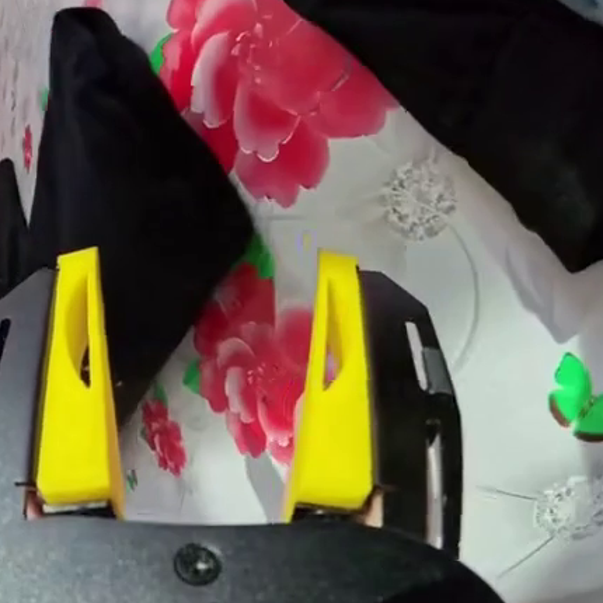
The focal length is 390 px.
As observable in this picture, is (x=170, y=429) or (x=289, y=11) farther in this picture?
(x=170, y=429)

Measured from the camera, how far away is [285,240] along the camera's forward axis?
0.694 ft

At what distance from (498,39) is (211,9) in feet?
0.61

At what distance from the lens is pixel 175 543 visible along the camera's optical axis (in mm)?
48

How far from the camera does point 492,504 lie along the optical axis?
157mm

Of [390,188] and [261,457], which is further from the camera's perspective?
[261,457]

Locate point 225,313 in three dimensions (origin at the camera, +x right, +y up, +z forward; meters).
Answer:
(-0.050, -0.008, 0.258)

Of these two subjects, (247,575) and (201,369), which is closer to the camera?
(247,575)

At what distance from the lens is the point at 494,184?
12.5 cm

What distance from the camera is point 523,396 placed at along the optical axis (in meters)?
0.15

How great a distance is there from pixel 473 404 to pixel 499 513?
0.173ft

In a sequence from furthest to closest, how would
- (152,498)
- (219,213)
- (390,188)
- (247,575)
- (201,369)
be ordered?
(152,498), (201,369), (219,213), (390,188), (247,575)

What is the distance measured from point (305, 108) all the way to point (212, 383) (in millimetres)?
196

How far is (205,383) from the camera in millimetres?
287

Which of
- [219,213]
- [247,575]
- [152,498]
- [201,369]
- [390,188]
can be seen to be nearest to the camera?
[247,575]

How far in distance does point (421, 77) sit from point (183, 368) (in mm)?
261

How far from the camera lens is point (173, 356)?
31.1 centimetres

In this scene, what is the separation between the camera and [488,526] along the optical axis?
0.520ft

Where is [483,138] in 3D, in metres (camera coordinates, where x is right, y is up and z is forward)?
(0.062, 0.050, 0.119)

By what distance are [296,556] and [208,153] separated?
222 mm

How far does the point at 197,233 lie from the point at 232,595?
0.19 meters

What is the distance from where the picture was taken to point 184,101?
23.8cm

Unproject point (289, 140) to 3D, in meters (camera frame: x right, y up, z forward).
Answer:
(-0.003, 0.082, 0.194)
